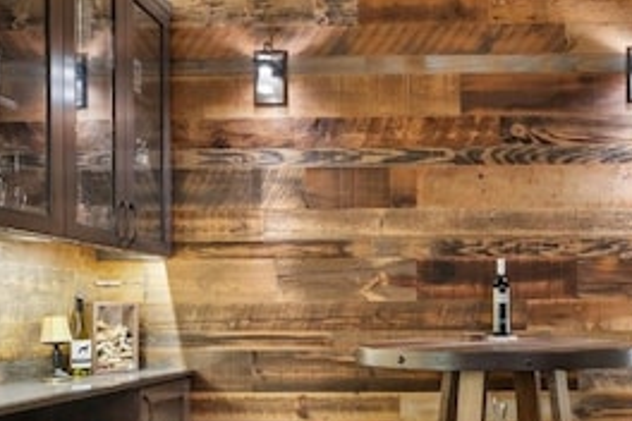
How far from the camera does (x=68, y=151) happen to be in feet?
9.66

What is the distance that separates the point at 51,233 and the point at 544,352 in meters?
1.57

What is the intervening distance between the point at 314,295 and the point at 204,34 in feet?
3.90

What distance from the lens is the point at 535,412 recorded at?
2552 mm

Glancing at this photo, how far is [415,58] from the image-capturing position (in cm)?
359

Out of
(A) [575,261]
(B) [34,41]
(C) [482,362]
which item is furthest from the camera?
(A) [575,261]

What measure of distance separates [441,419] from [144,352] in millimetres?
1521

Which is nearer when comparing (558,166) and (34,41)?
(34,41)

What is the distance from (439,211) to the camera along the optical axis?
348cm

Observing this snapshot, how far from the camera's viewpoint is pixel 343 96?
3.63m

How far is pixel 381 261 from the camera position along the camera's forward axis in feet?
11.5

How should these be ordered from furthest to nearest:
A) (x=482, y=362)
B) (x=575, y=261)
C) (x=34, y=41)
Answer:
1. (x=575, y=261)
2. (x=34, y=41)
3. (x=482, y=362)

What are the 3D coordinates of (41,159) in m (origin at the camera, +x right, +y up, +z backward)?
(-0.80, 0.14, -2.80)

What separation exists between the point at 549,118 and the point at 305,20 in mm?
1094

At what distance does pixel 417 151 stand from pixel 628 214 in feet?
2.96

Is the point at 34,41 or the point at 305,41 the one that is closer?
the point at 34,41

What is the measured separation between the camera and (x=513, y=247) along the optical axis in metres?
3.40

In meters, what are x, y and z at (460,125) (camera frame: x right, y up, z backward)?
(0.60, 0.35, -3.51)

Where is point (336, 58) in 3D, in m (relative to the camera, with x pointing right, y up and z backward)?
(0.10, 0.62, -3.66)

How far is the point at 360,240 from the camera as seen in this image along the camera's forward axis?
3.54 meters

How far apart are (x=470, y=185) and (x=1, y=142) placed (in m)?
1.73

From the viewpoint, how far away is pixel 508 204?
3.42 metres

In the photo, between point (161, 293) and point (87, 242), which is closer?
point (87, 242)
